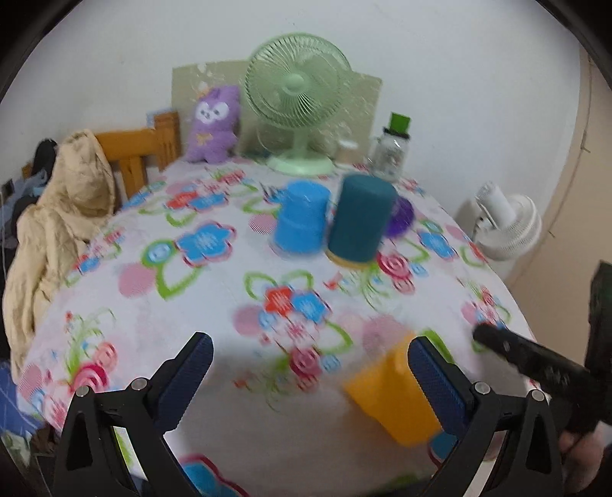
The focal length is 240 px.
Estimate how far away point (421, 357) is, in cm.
9.2
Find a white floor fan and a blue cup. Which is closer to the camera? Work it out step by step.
White floor fan: pixel (505, 222), depth ≈ 59.0 cm
Blue cup: pixel (302, 220), depth ≈ 26.6 cm
Depths: 26.6 < 59.0
Answer: blue cup
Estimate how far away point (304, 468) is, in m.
0.126
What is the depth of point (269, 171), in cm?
52.1
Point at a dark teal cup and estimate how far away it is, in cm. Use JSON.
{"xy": [360, 226], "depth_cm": 25.5}
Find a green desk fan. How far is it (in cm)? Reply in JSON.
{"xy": [298, 96], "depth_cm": 36.3}
